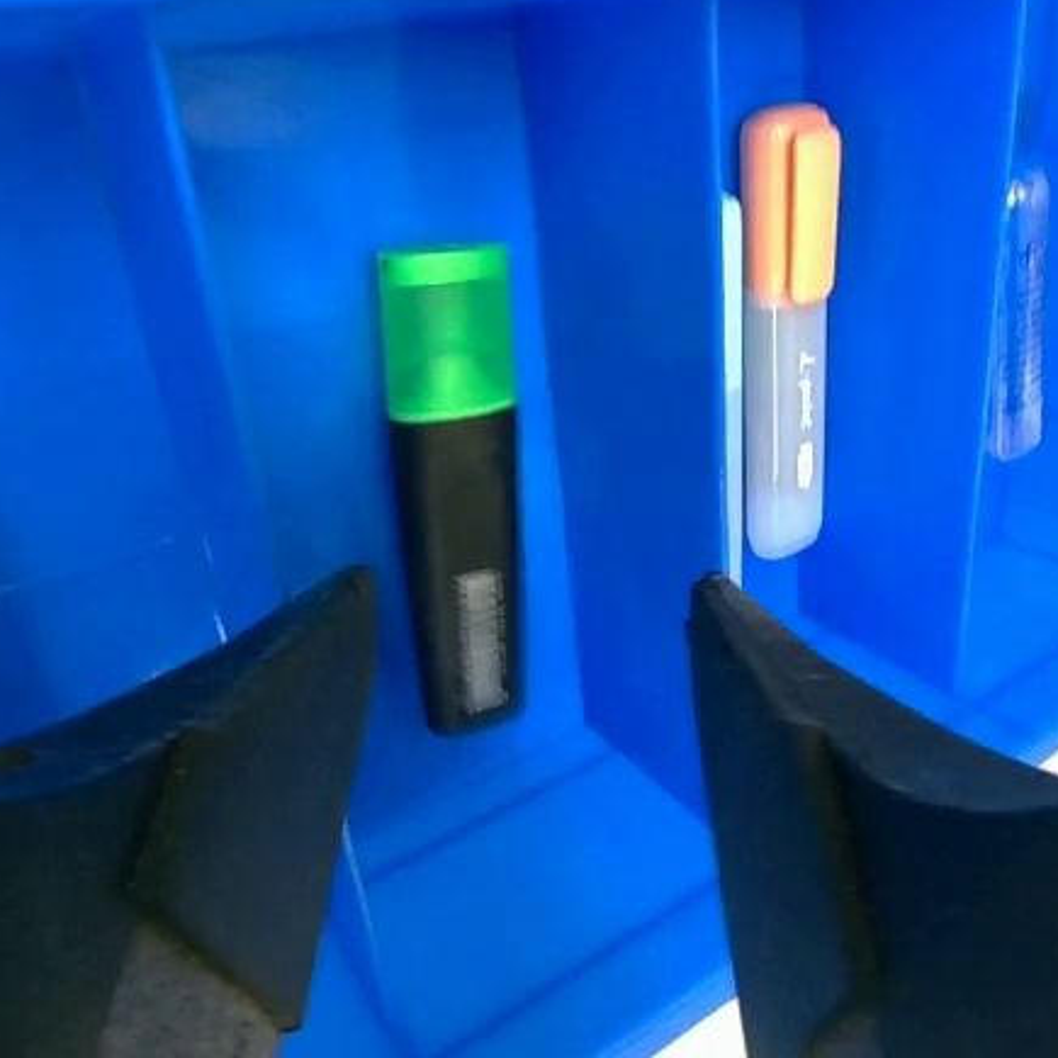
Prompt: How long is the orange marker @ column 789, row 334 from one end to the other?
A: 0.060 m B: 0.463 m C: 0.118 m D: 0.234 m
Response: C

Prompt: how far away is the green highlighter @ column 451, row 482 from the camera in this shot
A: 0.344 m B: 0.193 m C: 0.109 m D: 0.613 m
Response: B

